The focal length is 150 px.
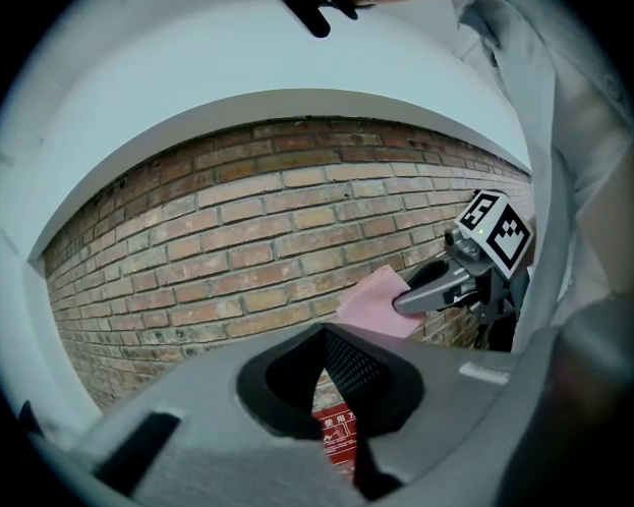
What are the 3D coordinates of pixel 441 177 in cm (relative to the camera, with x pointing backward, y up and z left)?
(-48.9, 31.0, -51.0)

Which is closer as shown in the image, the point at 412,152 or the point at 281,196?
the point at 281,196

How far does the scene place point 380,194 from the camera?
17.10 inches

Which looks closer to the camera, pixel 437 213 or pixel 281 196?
pixel 281 196

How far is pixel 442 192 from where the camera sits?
48.7cm

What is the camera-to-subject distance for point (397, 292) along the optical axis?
189 millimetres

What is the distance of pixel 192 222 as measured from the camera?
342 millimetres

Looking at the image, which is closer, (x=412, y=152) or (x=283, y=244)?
(x=283, y=244)

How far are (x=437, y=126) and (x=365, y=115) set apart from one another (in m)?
0.332

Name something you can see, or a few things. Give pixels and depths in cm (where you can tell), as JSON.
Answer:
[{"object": "cloth", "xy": [376, 300], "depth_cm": 19.2}, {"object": "box", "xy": [339, 440]}]

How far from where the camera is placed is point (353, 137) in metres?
0.419

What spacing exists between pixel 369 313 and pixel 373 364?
0.144 metres

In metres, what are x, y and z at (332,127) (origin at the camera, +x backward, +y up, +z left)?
(-0.405, 0.401, -0.048)

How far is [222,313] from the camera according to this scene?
35.5 centimetres

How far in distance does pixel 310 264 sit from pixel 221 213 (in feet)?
0.892

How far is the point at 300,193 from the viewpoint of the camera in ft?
1.287

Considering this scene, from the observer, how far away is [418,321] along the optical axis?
0.615 feet

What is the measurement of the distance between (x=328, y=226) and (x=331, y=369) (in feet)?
1.150
